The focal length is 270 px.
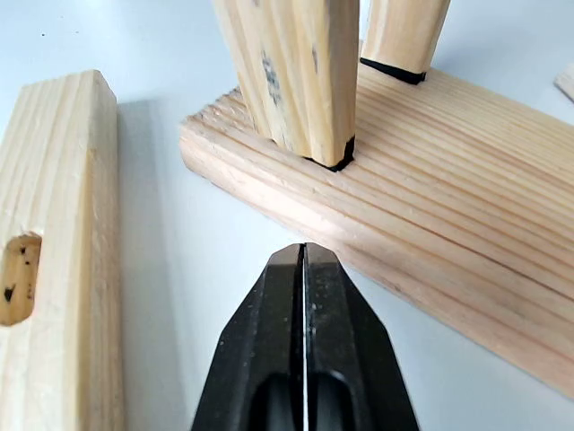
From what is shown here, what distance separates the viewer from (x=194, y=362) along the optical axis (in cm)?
9.3

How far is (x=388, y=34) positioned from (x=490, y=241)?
0.407ft

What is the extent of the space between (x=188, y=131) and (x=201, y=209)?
0.039 m

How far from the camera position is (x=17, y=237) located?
0.098 meters

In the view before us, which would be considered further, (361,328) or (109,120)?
(109,120)

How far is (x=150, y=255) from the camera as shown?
11.2 cm

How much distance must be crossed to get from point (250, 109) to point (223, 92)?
0.064m

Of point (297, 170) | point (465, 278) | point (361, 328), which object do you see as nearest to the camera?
point (361, 328)

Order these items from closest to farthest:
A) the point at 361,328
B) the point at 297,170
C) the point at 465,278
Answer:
1. the point at 361,328
2. the point at 465,278
3. the point at 297,170

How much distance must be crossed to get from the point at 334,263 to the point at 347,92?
68mm

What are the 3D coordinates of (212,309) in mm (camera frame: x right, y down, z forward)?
(-32, 29, 104)

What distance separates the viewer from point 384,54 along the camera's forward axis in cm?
16.0

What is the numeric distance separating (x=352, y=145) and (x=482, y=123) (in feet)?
0.269

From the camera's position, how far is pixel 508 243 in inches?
4.36

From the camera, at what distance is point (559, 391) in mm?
98

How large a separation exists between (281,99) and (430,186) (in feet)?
0.247

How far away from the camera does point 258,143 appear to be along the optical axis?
132mm

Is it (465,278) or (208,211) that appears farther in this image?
(208,211)

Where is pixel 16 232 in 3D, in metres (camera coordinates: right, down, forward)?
(-0.103, 0.000, 0.099)

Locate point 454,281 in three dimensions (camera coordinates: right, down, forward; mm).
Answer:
(59, 18, 102)

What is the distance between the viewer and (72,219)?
0.102 meters

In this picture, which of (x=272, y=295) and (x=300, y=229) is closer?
(x=272, y=295)

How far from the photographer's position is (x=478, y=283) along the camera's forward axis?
101 mm
